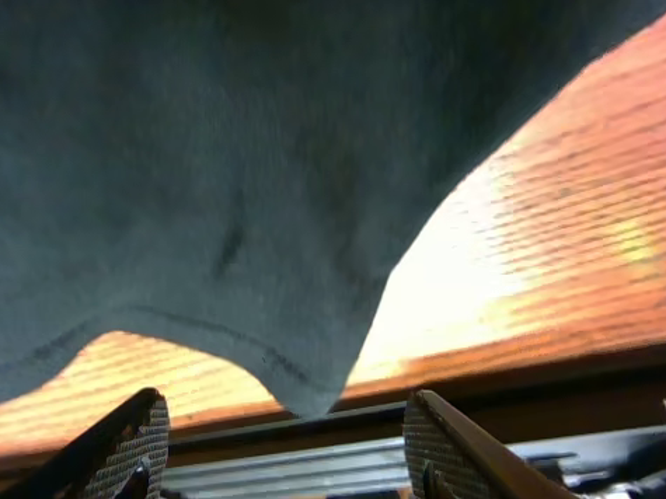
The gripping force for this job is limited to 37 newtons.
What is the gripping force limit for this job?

The gripping force is limited to 37 newtons.

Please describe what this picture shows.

The picture shows a dark piece of fabric spread over a wood-grained surface, with two dark, ridged gripper fingers at the bottom of the view.

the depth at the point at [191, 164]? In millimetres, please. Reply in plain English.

Measured from the camera, the point at [191, 164] is 99 millimetres away.

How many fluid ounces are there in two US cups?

There are 16 US fluid ounces in two US cups.

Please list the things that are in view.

A dark cloth, a wood-grained surface, two ridged gripper fingers and a grey metallic-looking strip are in view.

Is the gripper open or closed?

It is open.

